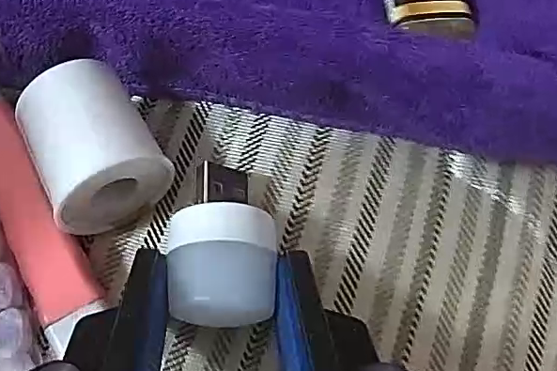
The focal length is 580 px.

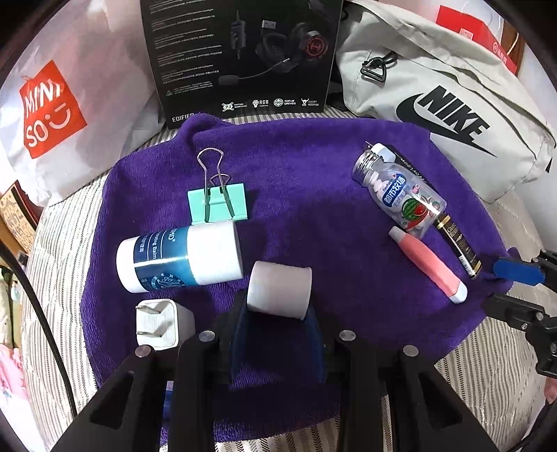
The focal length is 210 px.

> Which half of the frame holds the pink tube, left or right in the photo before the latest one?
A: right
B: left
B
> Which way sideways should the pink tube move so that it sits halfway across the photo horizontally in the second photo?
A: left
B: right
A
